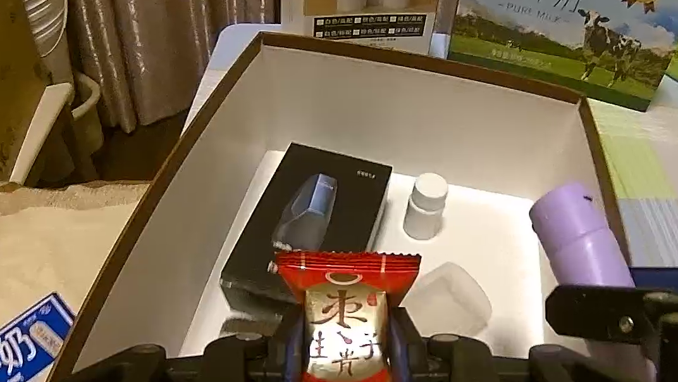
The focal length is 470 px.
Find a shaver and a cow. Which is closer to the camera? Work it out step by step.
Shaver: pixel (312, 223), depth ≈ 29.5 cm
Cow: pixel (602, 43), depth ≈ 44.9 cm
Compare the depths: 29.5 < 44.9
Closer: shaver
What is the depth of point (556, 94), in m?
0.306
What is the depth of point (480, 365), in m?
0.088
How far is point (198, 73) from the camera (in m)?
1.490
